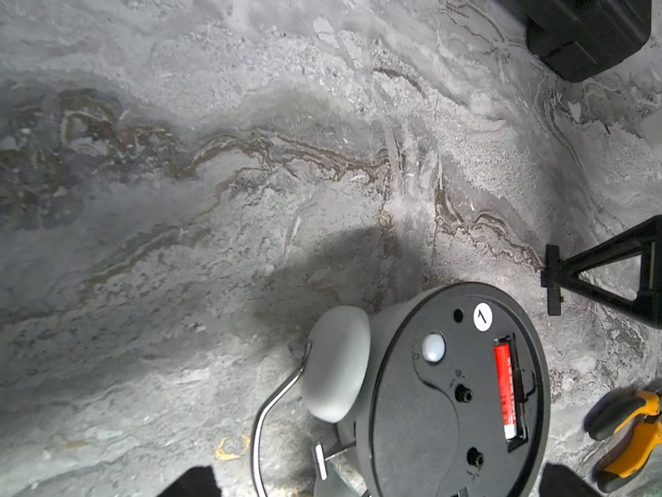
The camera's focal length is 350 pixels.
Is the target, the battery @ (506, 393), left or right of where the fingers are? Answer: Right
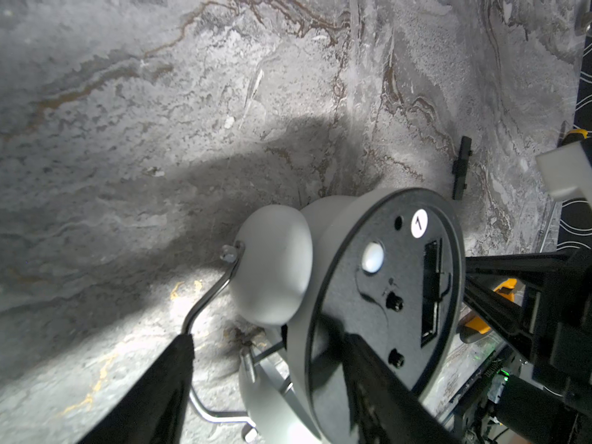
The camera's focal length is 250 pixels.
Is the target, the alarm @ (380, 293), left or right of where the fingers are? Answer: Right
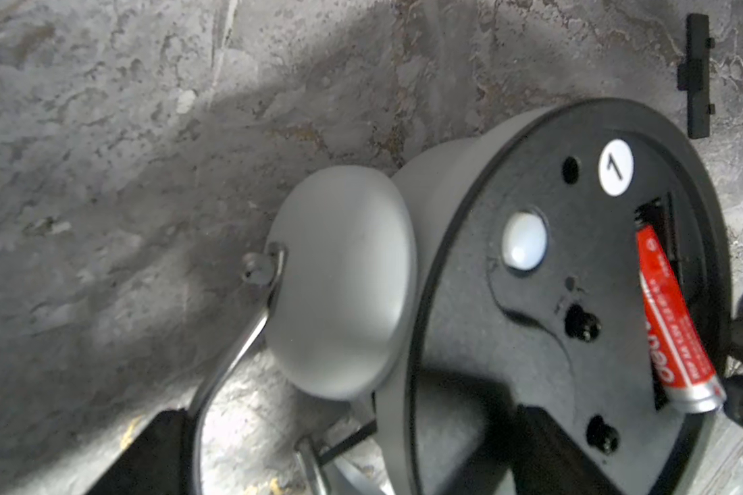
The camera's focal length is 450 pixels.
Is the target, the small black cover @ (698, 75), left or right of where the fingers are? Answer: Right
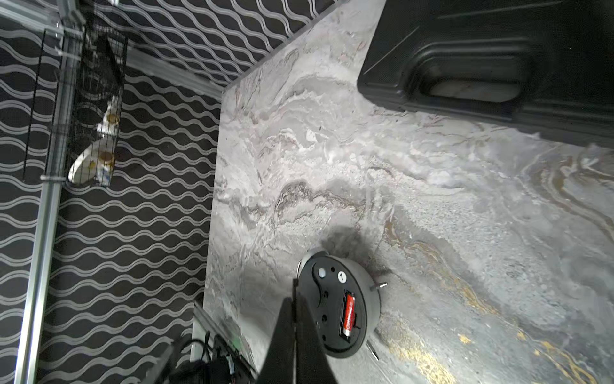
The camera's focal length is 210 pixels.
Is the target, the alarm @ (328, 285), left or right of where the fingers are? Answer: Right
